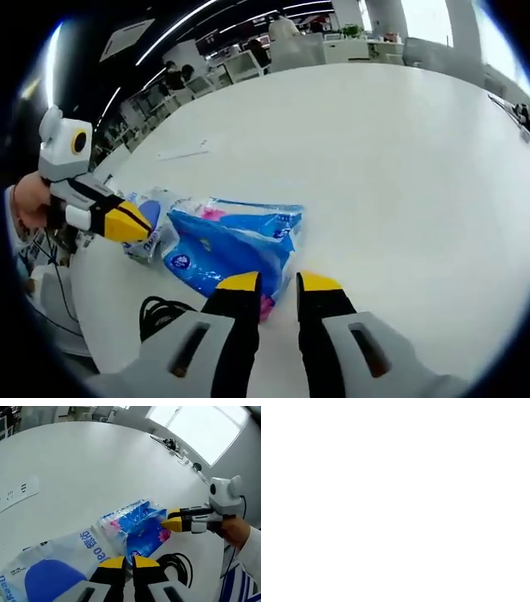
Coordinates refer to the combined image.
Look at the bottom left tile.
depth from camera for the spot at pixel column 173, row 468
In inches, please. around 21.7 in
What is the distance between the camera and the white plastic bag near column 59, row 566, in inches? around 3.8 in
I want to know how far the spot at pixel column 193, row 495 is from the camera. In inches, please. around 18.4 in
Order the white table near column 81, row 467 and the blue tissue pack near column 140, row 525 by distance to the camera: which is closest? the blue tissue pack
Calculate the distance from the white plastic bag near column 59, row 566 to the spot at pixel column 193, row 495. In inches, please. around 22.4 in
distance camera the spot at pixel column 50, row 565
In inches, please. around 3.5 in
